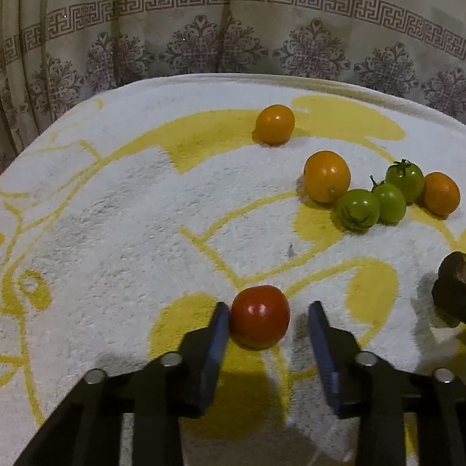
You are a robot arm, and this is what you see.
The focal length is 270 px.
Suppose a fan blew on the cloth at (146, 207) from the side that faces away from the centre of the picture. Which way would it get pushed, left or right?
Right.
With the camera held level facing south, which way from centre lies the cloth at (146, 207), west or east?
East.
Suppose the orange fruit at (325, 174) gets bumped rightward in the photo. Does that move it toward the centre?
No.
